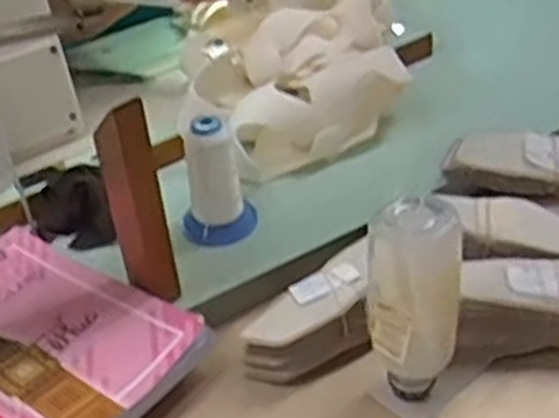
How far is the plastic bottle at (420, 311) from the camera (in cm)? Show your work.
Edge pixels: (416, 197), (411, 401)
Physical size ≈ 14.6 cm
Size in the image = sqrt((416 - 411)^2 + (401 - 197)^2) = 204 px
Focal length ≈ 880 px
Depth = focal length * physical size / size in the image = 880 * 14.6 / 204 = 63.0 cm
